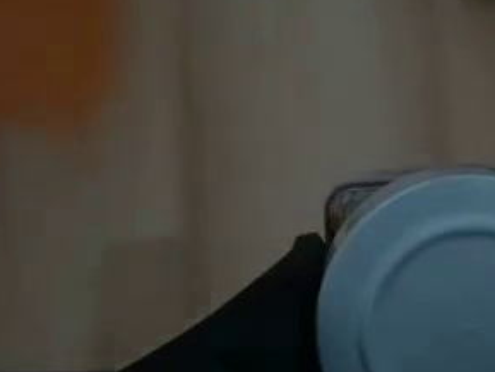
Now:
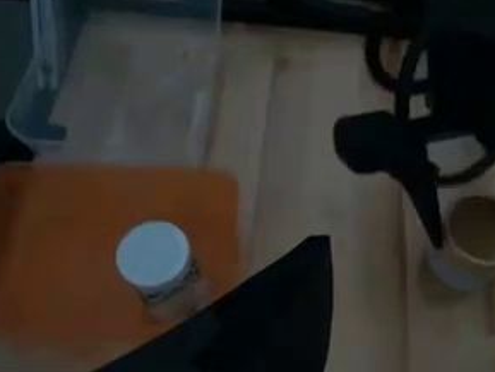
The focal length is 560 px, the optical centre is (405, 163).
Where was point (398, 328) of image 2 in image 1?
[421, 41]
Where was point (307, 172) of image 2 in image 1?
out of view
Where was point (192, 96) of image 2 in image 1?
out of view
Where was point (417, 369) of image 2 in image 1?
[459, 100]
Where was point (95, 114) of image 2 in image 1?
out of view
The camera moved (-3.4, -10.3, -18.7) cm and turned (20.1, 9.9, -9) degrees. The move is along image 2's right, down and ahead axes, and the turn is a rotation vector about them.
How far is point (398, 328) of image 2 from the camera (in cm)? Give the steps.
In image 1: (421, 41)
Lens distortion: small
With the camera's turn undone = (421, 41) rotated by (-20.1, -9.9, 9) degrees = (327, 236)
Parallax in y = 236 − 328 = -92 px
Pixels from centre = 236 − 163 = 73 px
Depth = (focal length × move down − pixels from centre × move ahead) / parallax = (560 × (-10.3) − 73 × (-18.7)) / (-92) = (-5768 − (-1365.1)) / (-92) = -4402.9 / (-92) = 47.9 cm
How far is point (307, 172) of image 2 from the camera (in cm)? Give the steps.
In image 1: out of view, so can't triangulate
Depth ≈ 53.6 cm
